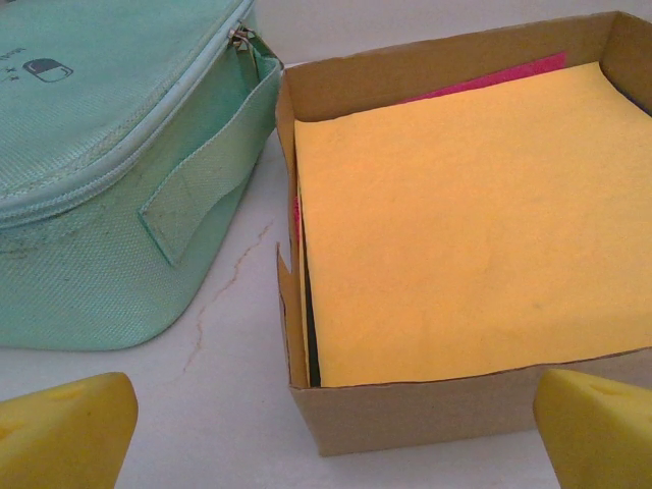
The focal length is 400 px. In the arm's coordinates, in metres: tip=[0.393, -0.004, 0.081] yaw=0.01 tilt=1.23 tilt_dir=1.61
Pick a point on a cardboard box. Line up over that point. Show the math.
Cardboard box: at (361, 418)
Going straight down, the gripper lands at: (354, 476)
Offset right in the picture ≈ 0.005 m
Offset up in the picture ≈ 0.006 m
Picture right, in the arm's axes = (cos(yaw), sin(yaw)) = (cos(0.01), sin(0.01)) = (1.000, 0.010)
Picture up, in the arm's axes = (-sin(yaw), cos(yaw)) = (-0.010, 1.000)
Move = offset right × picture right + offset up × picture up = 0.005 × (1.000, 0.010) + 0.006 × (-0.010, 1.000) = (0.005, 0.006) m
Target = tip + move = (0.393, -0.004) + (0.005, 0.006) = (0.398, 0.002) m
Distance to move = √(0.005² + 0.006²) = 0.008 m
Lined up before the move (within 0.02 m)? 0.008 < 0.02, so yes
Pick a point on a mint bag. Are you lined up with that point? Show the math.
Mint bag: at (137, 104)
Going straight down, the gripper lands at: (354, 476)
Offset right in the picture ≈ -0.079 m
Offset up in the picture ≈ 0.119 m
Picture right, in the arm's axes = (cos(yaw), sin(yaw)) = (cos(0.01), sin(0.01)) = (1.000, 0.010)
Picture up, in the arm's axes = (-sin(yaw), cos(yaw)) = (-0.010, 1.000)
Move = offset right × picture right + offset up × picture up = -0.079 × (1.000, 0.010) + 0.119 × (-0.010, 1.000) = (-0.080, 0.118) m
Target = tip + move = (0.393, -0.004) + (-0.080, 0.118) = (0.313, 0.114) m
Distance to move = √((-0.080)² + 0.118²) = 0.143 m
Lined up (within 0.02 m)? 0.143 ≥ 0.02, so no
